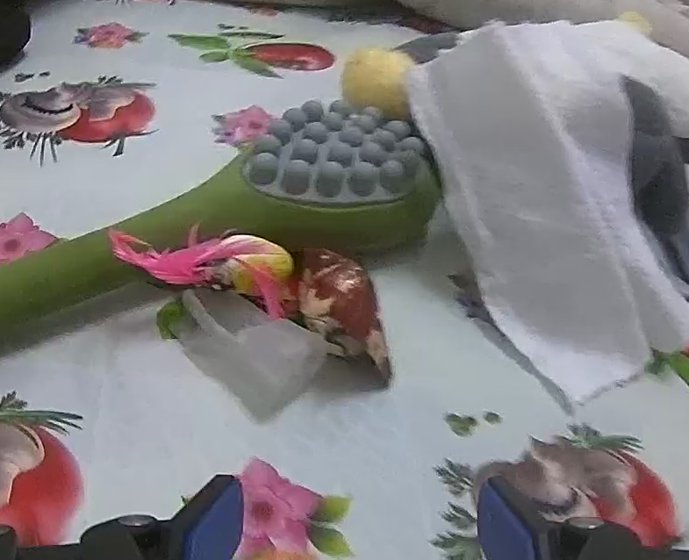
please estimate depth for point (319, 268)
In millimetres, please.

282 millimeters

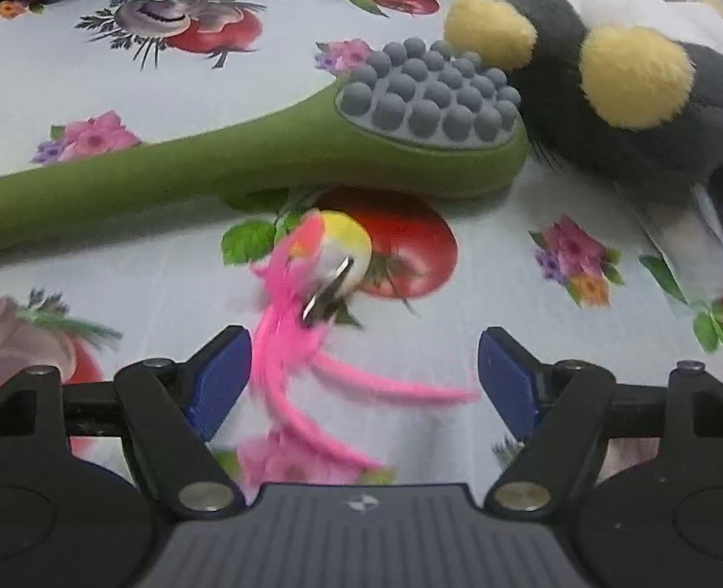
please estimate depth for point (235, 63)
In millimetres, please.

294 millimeters

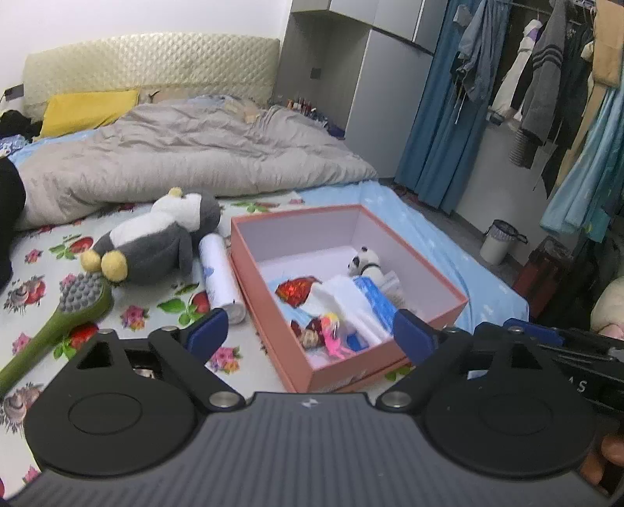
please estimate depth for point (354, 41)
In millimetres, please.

1710 millimeters

